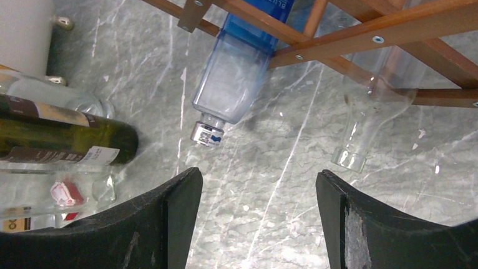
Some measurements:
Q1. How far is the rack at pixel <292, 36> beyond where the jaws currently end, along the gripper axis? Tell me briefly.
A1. 0.153 meters from the fingertips.

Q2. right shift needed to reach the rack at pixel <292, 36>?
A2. yes

